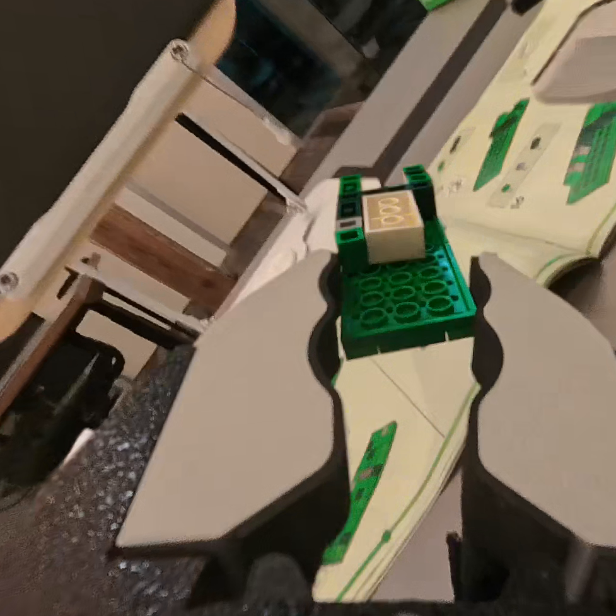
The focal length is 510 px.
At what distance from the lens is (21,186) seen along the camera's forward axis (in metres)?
0.38

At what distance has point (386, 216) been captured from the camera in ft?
0.48

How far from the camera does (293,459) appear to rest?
2.95 inches

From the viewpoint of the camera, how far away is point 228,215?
391.2 centimetres

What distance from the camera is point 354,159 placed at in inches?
19.48

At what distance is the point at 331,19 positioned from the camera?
9.546 ft

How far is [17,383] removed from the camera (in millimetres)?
1594

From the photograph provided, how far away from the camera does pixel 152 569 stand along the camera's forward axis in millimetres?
65

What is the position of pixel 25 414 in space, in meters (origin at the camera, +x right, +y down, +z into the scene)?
(-0.780, 0.301, 1.667)

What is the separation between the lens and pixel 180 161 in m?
3.73

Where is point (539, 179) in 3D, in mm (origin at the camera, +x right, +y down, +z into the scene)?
(118, -65, 236)

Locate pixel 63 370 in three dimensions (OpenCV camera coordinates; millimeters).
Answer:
(-695, 180, 1698)
